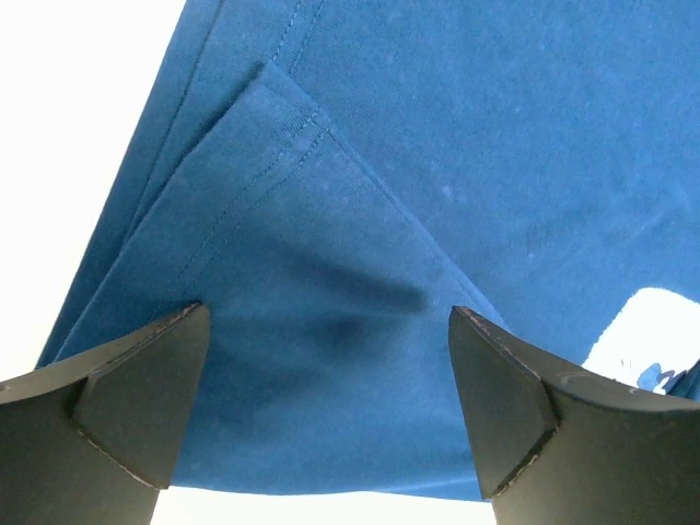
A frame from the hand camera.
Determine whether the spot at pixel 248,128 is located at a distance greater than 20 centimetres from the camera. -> no
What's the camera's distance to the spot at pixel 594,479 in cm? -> Maybe 6.4 centimetres.
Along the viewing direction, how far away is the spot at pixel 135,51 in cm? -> 11.5 centimetres or so.
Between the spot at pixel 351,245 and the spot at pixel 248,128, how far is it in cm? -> Estimated: 5.3 centimetres.
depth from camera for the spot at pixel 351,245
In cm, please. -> 15.4 centimetres, roughly.
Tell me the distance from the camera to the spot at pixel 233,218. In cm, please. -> The spot at pixel 233,218 sits about 13.7 centimetres away.
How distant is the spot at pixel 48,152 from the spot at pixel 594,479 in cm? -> roughly 14.5 centimetres
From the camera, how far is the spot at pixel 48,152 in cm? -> 11.7 centimetres or so.
